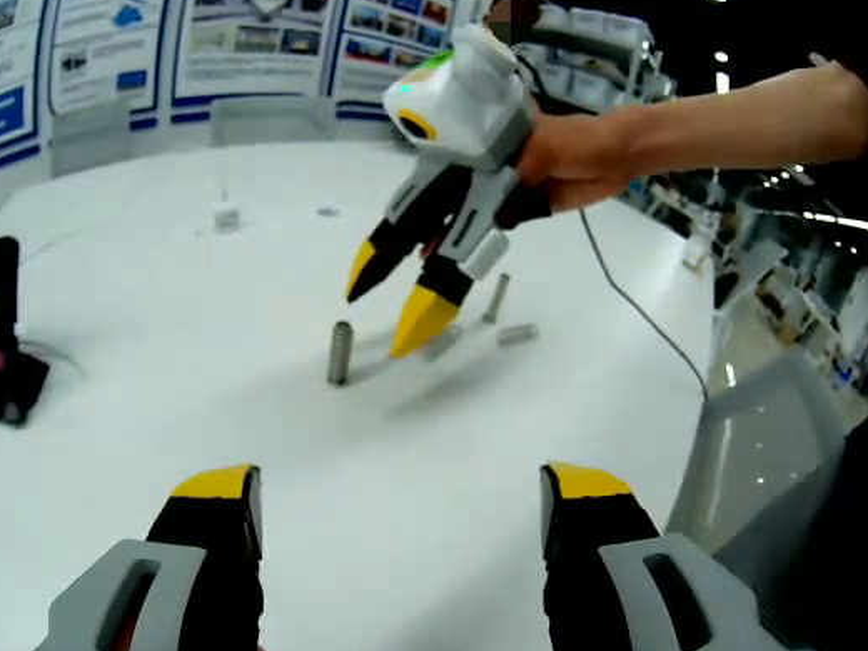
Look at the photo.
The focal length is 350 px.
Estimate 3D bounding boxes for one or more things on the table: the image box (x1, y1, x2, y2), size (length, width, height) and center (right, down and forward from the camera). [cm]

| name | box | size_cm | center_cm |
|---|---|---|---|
| metal cylinder | [327, 320, 354, 386] | [1.4, 0.8, 5.6] | [-6.9, 2.6, 25.2] |

